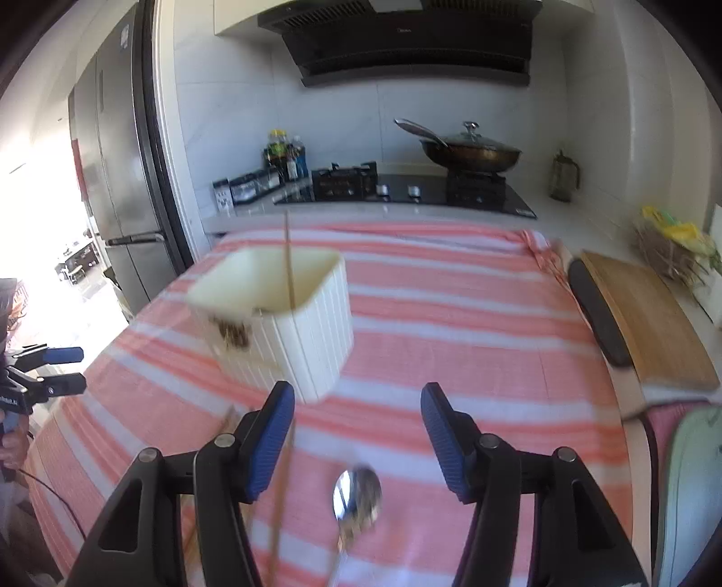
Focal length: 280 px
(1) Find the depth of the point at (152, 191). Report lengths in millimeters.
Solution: 699
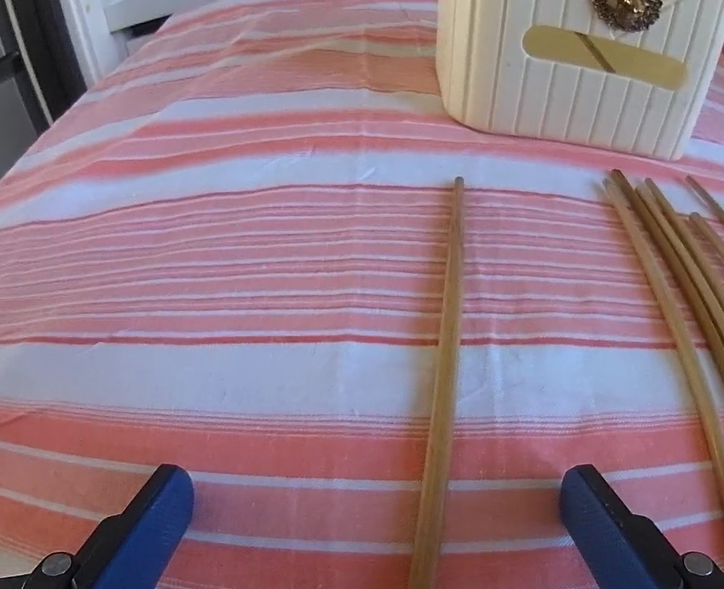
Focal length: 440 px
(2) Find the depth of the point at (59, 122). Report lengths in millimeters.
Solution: 316
